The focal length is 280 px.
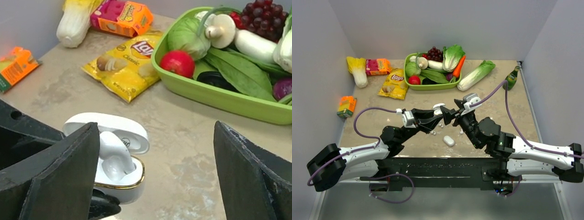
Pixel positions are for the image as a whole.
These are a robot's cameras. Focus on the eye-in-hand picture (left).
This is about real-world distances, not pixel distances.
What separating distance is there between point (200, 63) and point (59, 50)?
15.63 inches

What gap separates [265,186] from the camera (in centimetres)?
7.8

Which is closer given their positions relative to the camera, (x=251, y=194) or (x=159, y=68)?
(x=251, y=194)

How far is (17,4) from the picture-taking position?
0.722 metres

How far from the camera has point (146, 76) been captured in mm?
652

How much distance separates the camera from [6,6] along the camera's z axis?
70.1 cm

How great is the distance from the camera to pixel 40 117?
64.3 cm

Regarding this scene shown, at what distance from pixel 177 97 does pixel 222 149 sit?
0.502 meters

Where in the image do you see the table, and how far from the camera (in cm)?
[185, 166], 51.8 cm

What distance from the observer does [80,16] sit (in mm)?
779

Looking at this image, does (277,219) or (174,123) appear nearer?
(277,219)

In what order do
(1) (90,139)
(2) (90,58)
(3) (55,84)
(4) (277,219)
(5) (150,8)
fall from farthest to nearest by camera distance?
1. (5) (150,8)
2. (2) (90,58)
3. (3) (55,84)
4. (1) (90,139)
5. (4) (277,219)

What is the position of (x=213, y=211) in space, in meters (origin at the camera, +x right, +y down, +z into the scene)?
(0.109, 0.162, 0.460)

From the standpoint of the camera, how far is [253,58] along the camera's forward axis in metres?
0.595

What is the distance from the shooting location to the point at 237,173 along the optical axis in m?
0.105

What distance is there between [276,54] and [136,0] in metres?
0.507

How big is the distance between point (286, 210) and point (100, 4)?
84.2 centimetres

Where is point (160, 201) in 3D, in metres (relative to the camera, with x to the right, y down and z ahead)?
(0.025, 0.153, 0.482)
